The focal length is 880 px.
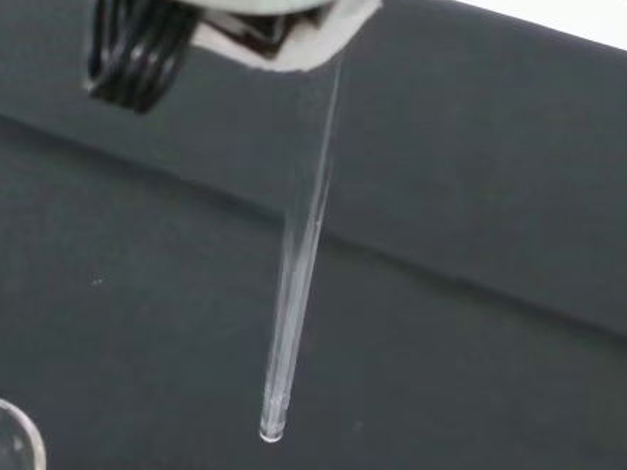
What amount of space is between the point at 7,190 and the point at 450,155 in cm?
30.4

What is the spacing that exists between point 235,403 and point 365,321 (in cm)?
9.7

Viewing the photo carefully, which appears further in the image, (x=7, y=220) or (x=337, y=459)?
(x=7, y=220)

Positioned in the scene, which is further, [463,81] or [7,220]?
[463,81]

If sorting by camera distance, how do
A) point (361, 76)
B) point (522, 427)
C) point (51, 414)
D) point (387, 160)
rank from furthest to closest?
1. point (361, 76)
2. point (387, 160)
3. point (522, 427)
4. point (51, 414)

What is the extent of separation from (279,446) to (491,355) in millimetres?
140

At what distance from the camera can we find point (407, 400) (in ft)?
1.56

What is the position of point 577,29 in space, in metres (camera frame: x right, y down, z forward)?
(0.230, -0.180, 0.790)

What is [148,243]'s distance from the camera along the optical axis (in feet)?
1.73

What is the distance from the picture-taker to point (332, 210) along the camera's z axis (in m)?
0.57

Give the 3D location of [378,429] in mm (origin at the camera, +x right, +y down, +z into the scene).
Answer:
(34, 102, 460)

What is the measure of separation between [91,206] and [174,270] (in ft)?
0.24

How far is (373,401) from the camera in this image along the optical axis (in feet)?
1.55

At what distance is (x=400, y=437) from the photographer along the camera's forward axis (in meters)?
0.46

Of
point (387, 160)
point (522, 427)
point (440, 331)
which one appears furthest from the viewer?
point (387, 160)

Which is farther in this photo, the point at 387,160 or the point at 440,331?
the point at 387,160

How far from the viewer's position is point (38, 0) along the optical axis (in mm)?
695

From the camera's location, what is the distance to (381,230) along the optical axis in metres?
0.57

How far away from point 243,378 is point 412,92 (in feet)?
1.01

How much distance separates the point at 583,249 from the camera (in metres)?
0.58

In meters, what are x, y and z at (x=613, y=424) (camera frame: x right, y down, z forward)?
(0.162, 0.103, 0.487)

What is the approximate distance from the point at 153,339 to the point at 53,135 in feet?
0.61

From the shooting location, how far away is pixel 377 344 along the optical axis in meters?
0.50
